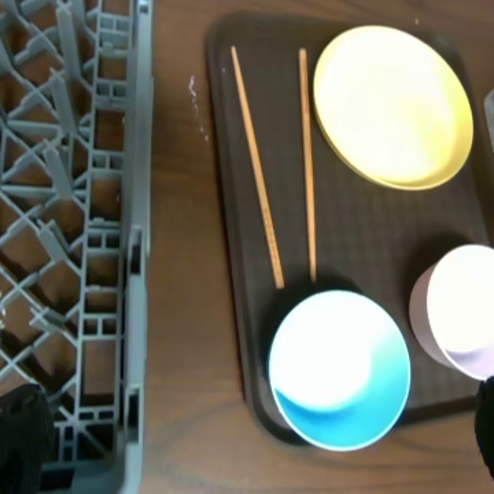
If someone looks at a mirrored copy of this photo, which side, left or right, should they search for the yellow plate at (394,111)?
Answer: Left.
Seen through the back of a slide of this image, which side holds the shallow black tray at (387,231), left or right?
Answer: Left.
